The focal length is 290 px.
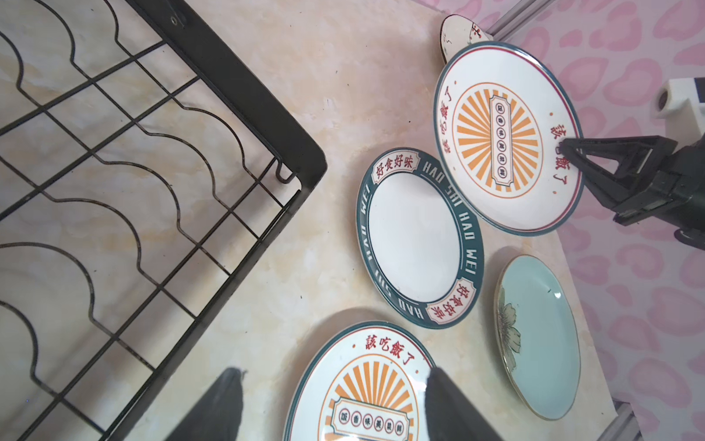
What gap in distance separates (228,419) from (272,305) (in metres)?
0.18

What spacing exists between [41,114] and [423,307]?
360 mm

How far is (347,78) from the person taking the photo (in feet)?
1.23

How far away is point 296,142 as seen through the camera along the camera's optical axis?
0.24 meters

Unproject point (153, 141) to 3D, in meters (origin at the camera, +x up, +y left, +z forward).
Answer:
(0.057, 0.155, 0.217)

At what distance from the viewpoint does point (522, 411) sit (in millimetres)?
403

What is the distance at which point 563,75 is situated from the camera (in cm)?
61.3

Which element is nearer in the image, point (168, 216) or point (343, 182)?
point (168, 216)

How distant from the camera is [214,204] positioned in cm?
23.9

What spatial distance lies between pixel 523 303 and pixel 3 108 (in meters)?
0.57

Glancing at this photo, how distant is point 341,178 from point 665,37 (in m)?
0.59

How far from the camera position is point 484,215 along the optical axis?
0.30 meters

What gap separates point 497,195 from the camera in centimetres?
32.0

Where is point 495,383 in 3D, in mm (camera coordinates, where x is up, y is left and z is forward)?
(-192, -178, 388)

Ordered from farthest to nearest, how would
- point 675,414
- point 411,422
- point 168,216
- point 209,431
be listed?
point 675,414 > point 411,422 > point 168,216 > point 209,431

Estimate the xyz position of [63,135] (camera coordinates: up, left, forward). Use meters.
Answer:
(0.054, 0.196, 0.184)

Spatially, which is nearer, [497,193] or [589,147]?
[497,193]

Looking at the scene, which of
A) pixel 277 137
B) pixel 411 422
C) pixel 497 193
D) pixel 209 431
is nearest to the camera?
pixel 209 431

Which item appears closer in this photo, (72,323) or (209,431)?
(209,431)

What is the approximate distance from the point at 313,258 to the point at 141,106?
0.607 ft

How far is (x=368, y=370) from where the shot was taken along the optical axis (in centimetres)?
28.4

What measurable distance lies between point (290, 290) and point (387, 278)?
111 mm

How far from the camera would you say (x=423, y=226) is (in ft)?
1.27
